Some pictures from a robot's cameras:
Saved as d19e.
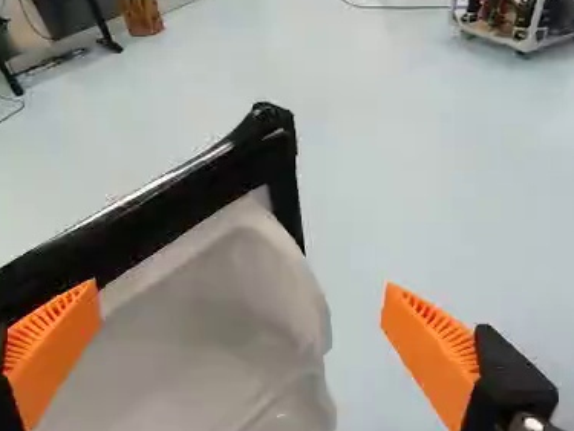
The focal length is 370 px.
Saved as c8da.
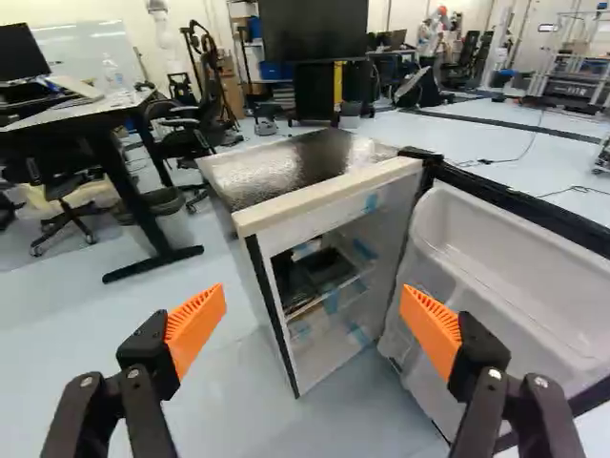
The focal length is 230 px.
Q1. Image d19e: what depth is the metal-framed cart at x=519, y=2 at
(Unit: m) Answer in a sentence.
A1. It's roughly 1.8m from the lens.

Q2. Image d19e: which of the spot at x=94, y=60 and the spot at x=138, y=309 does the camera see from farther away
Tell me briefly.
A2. The spot at x=94, y=60, by depth.

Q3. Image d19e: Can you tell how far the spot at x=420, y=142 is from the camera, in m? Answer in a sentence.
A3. It's 1.5m away.

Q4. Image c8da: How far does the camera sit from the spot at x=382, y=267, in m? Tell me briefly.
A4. 0.8m.

